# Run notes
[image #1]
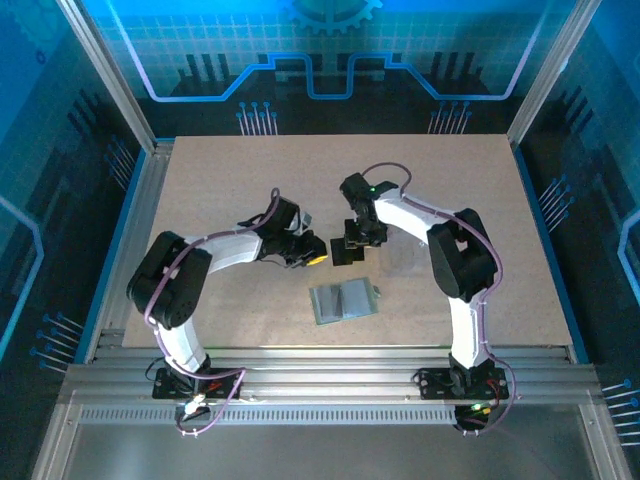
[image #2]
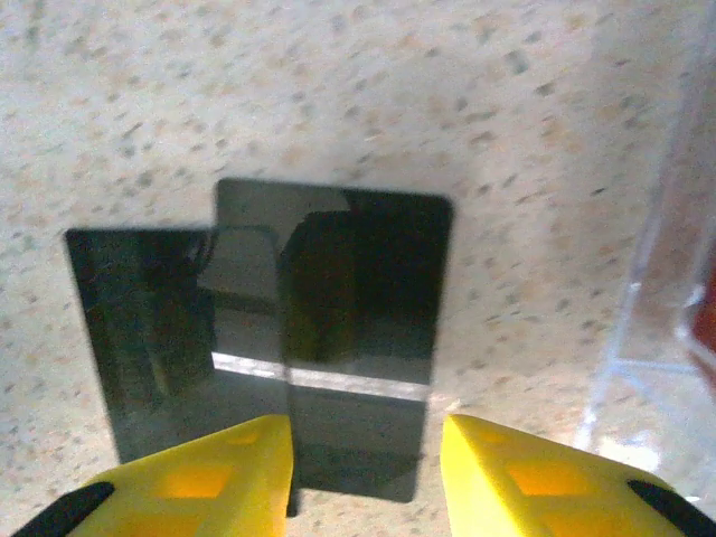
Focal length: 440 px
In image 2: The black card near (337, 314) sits 10.6 cm from the camera.
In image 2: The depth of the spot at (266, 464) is 7.4 cm.
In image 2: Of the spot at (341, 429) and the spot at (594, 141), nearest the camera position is the spot at (594, 141).
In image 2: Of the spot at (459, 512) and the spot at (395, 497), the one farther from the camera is the spot at (395, 497).
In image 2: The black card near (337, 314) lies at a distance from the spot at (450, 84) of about 5.7 cm.
